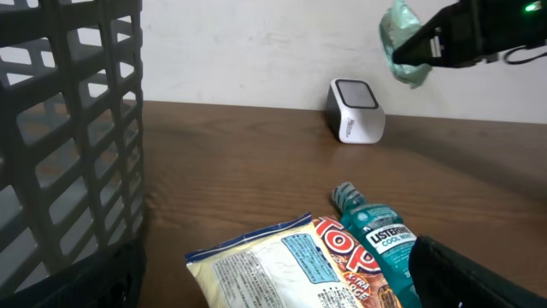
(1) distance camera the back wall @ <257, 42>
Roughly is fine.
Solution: Roughly 53cm.
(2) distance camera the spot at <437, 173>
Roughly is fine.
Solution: Roughly 46cm.
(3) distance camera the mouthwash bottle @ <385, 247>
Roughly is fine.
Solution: Roughly 27cm.
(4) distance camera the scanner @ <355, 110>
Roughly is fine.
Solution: Roughly 48cm.
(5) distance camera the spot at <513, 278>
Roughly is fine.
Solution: Roughly 30cm.
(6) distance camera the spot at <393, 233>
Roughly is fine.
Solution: Roughly 28cm.
